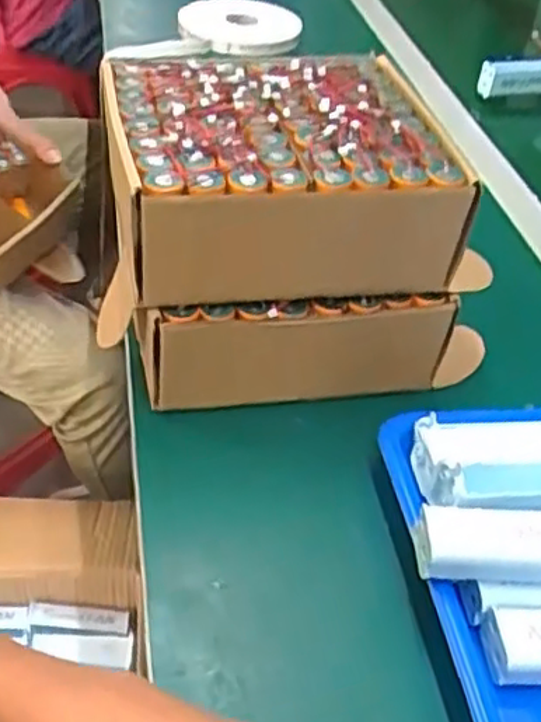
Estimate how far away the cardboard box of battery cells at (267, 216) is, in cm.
49.8
